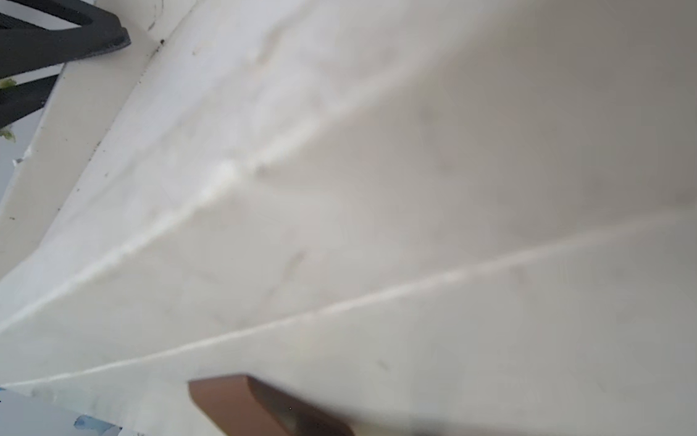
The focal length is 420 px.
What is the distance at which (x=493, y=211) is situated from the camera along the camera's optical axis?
0.040 metres

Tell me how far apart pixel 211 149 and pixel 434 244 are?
2.5 centimetres

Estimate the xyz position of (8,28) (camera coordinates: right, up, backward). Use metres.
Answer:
(-0.152, 0.079, -0.172)

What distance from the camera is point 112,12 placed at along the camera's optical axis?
0.196 m

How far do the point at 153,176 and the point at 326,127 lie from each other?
1.18 inches

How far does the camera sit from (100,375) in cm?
9.5

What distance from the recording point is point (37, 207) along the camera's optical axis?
0.155 m

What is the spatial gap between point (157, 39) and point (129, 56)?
0.055 ft

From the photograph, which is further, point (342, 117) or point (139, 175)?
point (139, 175)

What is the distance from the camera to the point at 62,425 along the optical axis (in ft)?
1.700

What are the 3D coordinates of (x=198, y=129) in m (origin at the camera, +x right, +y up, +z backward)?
(-0.018, 0.010, -0.048)

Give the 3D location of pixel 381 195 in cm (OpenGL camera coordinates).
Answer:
(0.3, 0.2, -3.9)

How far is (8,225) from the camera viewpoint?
0.146 m

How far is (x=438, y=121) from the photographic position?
0.114 feet

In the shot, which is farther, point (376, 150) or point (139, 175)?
point (139, 175)

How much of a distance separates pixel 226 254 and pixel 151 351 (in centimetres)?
4.2

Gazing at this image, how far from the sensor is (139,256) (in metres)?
0.052

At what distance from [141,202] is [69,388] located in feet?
0.303

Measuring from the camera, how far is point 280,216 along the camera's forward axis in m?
0.042
